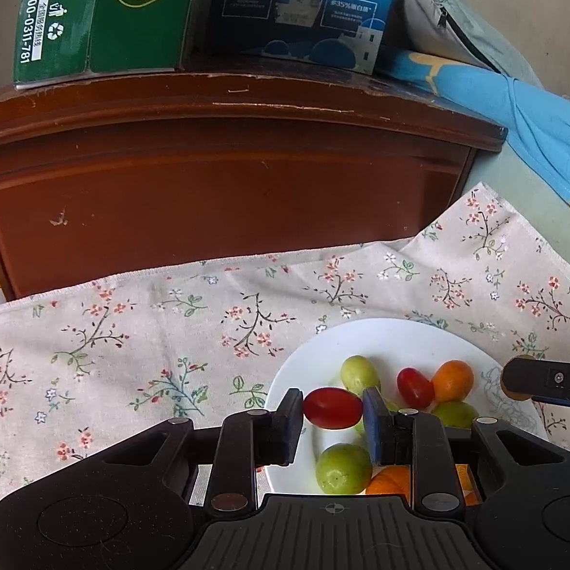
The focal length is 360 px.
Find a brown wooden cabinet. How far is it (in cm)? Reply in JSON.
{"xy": [219, 168], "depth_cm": 23.6}
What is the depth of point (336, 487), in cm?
16.4
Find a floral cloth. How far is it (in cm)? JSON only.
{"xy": [117, 353], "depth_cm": 21.4}
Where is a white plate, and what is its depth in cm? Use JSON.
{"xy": [383, 336], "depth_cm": 27.1}
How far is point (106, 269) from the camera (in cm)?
24.4
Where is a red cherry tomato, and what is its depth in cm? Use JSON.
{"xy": [332, 407], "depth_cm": 14.1}
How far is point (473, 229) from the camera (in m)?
0.331
